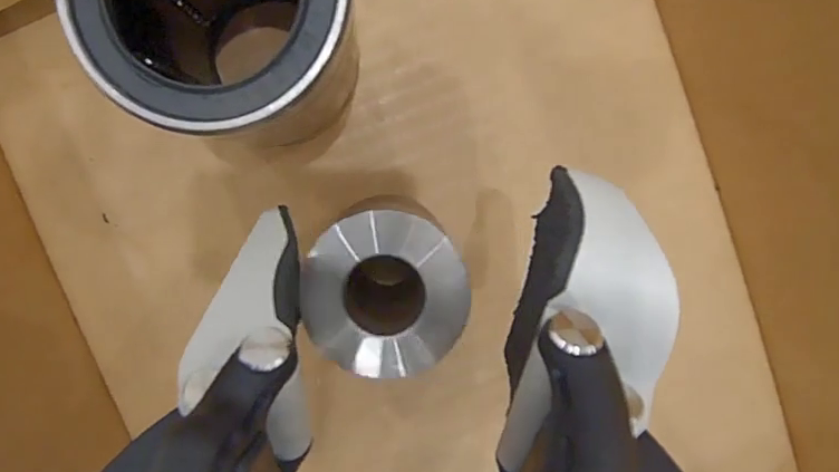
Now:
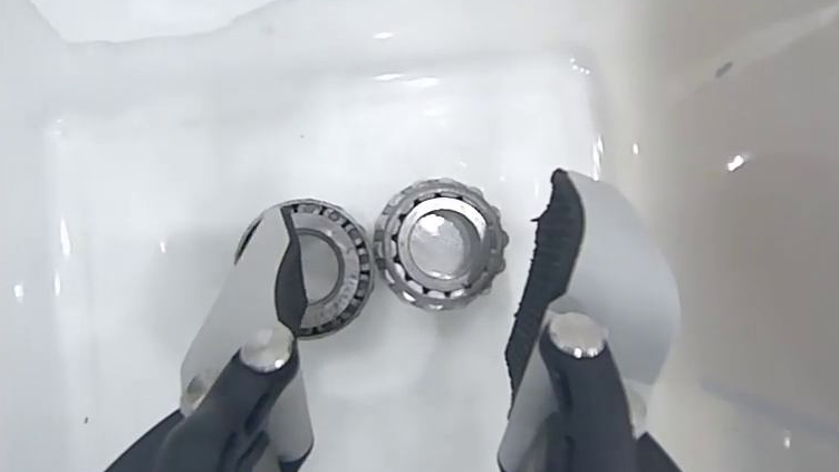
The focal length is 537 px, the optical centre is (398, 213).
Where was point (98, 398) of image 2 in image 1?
out of view
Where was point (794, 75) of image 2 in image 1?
out of view
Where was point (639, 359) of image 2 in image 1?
moved
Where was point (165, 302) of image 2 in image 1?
out of view
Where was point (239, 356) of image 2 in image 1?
on the gripper
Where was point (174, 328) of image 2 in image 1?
out of view
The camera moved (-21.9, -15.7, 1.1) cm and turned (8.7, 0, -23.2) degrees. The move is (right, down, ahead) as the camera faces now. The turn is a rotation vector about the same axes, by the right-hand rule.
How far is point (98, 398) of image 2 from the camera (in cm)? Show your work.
In image 1: out of view, so can't triangulate
Depth ≈ 15.8 cm
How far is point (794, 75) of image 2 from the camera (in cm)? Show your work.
In image 1: out of view, so can't triangulate
Depth ≈ 9.0 cm
